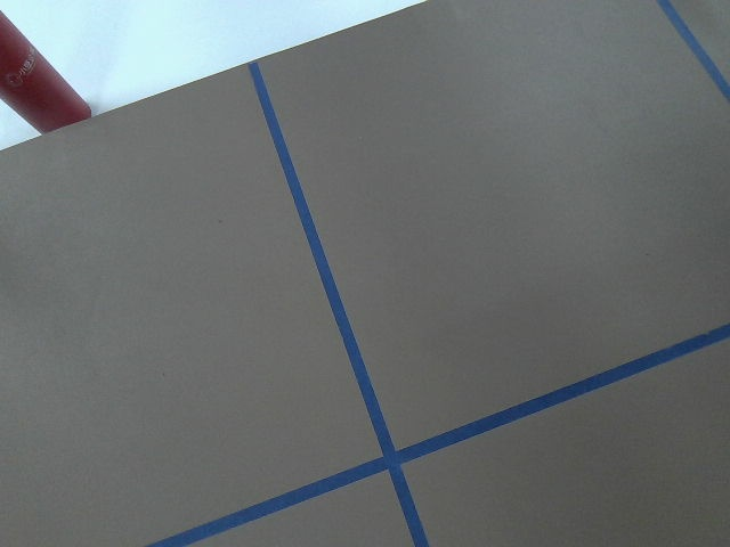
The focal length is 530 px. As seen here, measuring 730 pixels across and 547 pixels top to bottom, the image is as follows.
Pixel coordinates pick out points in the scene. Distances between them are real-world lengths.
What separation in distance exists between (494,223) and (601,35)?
226mm

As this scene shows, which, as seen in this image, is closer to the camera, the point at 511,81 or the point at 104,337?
the point at 104,337

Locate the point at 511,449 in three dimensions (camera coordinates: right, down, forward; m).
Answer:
(0.112, 0.133, 0.407)

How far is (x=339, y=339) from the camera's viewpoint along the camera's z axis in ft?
1.453

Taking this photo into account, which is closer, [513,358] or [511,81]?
[513,358]

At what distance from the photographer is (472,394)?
42.1cm

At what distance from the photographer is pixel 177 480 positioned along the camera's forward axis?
41.9 centimetres

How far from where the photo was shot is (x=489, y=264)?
0.452m

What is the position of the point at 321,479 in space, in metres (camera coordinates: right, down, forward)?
(-0.034, 0.157, 0.411)

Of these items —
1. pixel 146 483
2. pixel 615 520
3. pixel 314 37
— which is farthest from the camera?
pixel 314 37

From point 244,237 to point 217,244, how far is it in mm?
25

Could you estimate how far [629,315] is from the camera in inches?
16.95

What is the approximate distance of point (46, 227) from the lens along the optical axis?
1.624 ft

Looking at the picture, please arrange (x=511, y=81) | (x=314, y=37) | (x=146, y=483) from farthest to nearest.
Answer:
(x=314, y=37), (x=511, y=81), (x=146, y=483)

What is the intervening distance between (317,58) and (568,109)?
247 millimetres

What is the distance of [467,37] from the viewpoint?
52.3 centimetres

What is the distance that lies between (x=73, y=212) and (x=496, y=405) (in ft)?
1.373

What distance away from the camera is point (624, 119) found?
0.483 meters

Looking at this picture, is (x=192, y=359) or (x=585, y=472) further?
(x=192, y=359)

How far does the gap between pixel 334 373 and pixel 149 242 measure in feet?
0.686

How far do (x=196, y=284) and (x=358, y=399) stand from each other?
175 millimetres

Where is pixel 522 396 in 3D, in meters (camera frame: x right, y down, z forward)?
(0.124, 0.094, 0.418)

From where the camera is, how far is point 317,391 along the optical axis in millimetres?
431
